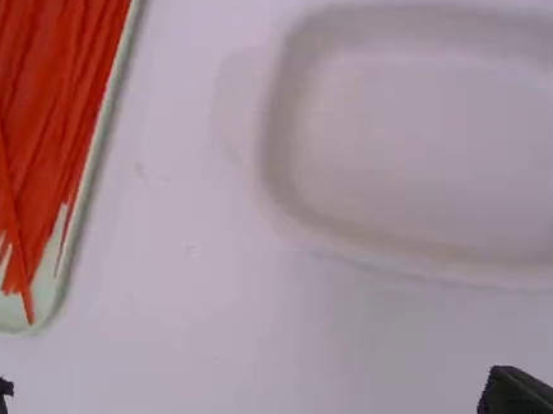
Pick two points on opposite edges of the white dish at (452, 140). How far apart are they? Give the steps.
Actual span: about 14.1 cm
Edge pixels: (440, 276), (474, 7)
Apparent span = sqrt((474 - 440)^2 + (276 - 7)^2) = 271 px
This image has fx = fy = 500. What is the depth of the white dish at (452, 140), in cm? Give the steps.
Depth = focal length * actual span / apparent span = 500 * 14.1 / 271 = 26.0 cm
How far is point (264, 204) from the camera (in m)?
0.266
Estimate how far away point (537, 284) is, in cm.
23.4
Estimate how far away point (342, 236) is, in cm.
26.8
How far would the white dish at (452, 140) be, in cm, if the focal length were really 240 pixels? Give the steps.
Depth = focal length * actual span / apparent span = 240 * 14.1 / 271 = 12.5 cm
